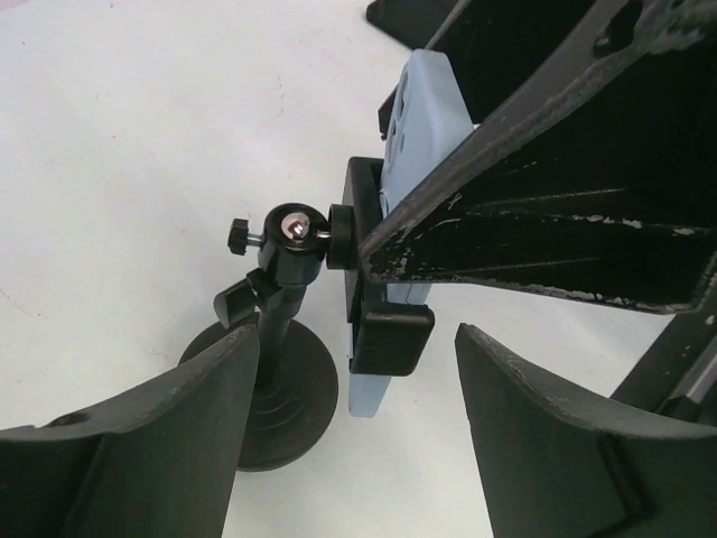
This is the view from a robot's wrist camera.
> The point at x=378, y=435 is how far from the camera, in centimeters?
31.5
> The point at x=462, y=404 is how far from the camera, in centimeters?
32.9
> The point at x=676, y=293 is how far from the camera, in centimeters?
10.1
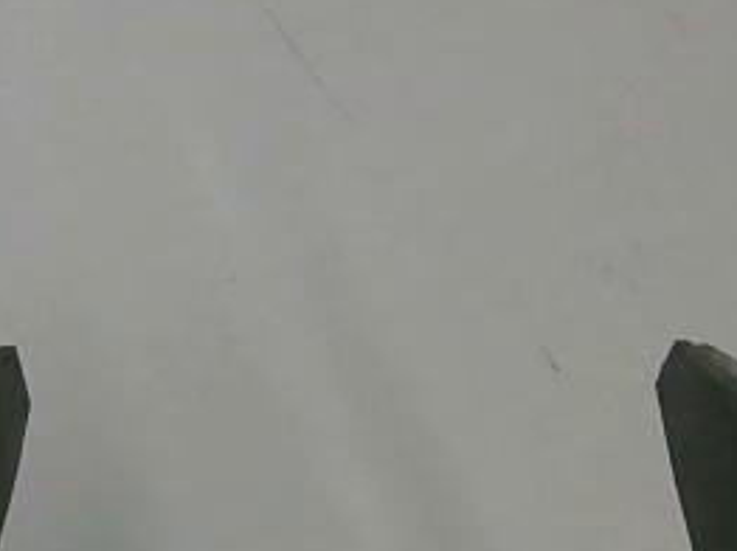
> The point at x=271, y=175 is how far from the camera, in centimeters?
39.2
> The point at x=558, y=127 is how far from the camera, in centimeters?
39.9
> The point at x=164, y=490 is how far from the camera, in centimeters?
35.7
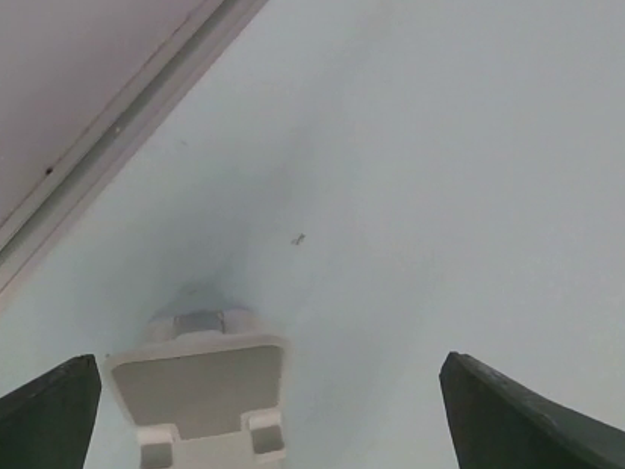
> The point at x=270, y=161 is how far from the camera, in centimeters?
34.5
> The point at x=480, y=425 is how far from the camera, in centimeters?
12.0
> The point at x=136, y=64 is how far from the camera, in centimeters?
37.6
